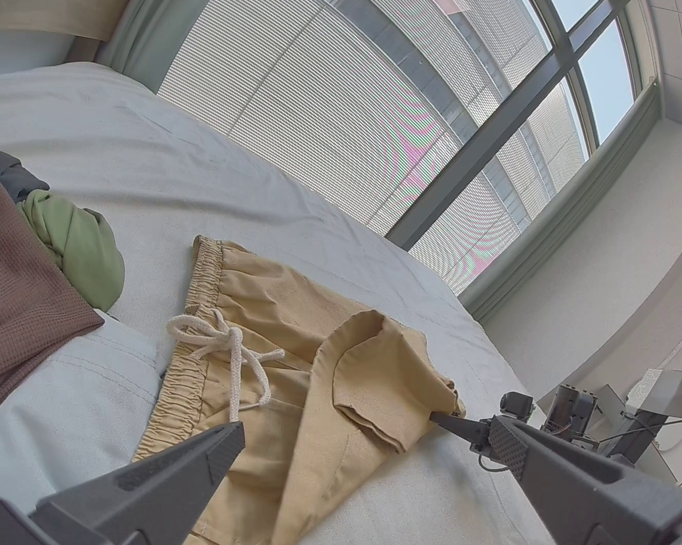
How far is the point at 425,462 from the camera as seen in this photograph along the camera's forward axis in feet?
0.875

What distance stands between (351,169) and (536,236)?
4.211ft

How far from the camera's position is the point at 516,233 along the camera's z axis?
1.610 metres

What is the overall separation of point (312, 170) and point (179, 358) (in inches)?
43.05

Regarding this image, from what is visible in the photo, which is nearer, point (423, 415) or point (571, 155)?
point (423, 415)

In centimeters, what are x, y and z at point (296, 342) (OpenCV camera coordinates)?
(-4.5, 7.0, 26.0)

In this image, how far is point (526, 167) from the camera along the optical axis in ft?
4.406

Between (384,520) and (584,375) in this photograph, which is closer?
(384,520)

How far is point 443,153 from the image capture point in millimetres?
1259

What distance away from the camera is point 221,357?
7.88 inches

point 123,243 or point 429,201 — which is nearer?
point 123,243

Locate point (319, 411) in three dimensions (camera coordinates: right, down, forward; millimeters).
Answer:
(-18, 108, 190)

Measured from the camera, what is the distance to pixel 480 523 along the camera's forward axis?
221 millimetres

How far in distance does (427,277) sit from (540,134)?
3.803 ft

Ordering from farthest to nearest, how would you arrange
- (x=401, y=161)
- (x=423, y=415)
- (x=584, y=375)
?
1. (x=584, y=375)
2. (x=401, y=161)
3. (x=423, y=415)

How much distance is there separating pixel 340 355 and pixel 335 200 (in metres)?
1.089

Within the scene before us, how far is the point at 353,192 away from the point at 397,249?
1.147ft

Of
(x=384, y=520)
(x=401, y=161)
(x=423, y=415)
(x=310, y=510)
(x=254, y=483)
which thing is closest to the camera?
(x=310, y=510)

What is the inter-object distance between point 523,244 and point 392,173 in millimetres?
1020

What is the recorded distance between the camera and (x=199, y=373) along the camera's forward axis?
0.594ft

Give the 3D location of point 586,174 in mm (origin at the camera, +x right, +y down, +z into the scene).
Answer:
(1620, -700, 1305)

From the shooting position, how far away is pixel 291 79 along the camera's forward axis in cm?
91.5

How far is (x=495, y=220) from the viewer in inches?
59.39
